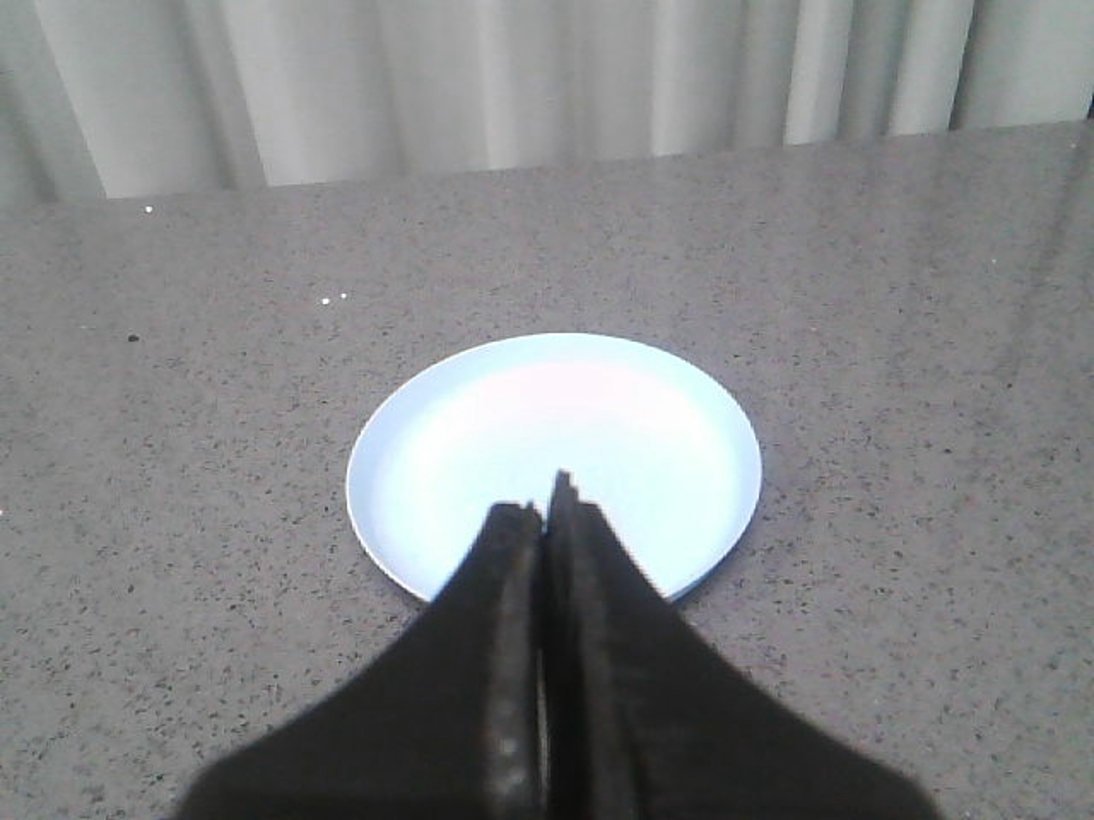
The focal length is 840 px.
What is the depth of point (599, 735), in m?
0.072
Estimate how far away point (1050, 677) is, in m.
0.298
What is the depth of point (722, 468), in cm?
38.5
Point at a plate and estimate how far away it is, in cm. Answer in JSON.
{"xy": [652, 436], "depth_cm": 41.5}
